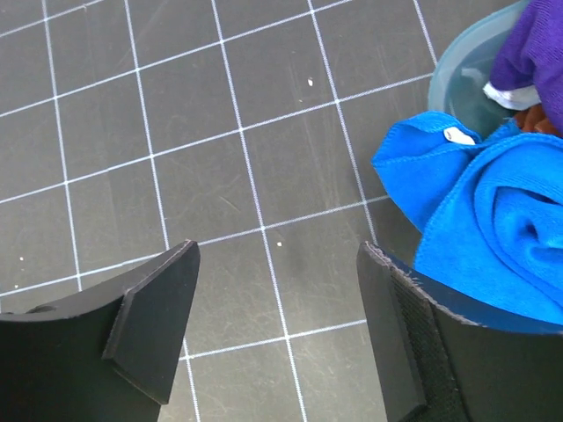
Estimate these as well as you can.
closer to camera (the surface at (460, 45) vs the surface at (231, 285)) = The surface at (460, 45)
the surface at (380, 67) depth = 35 centimetres
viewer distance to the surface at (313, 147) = 35 centimetres
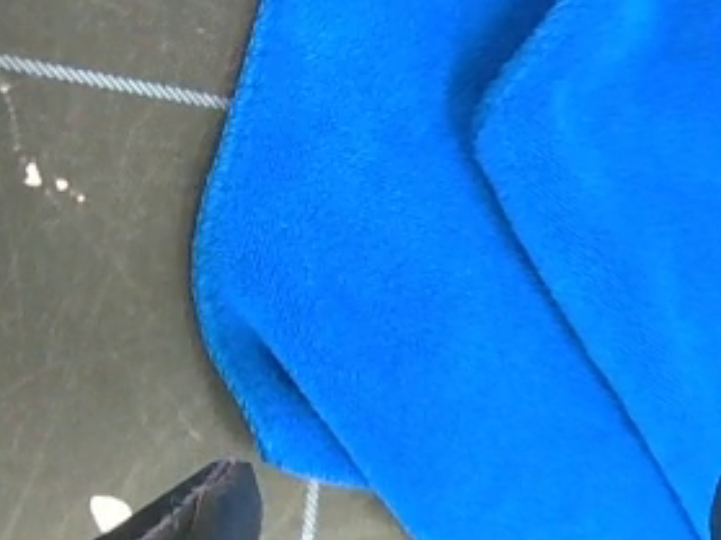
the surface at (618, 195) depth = 25 centimetres
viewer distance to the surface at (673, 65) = 25 centimetres
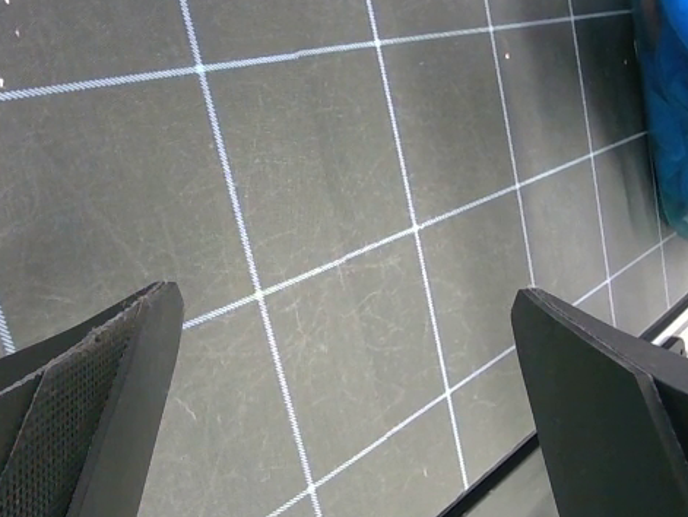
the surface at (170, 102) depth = 25 centimetres
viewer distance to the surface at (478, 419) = 39 centimetres
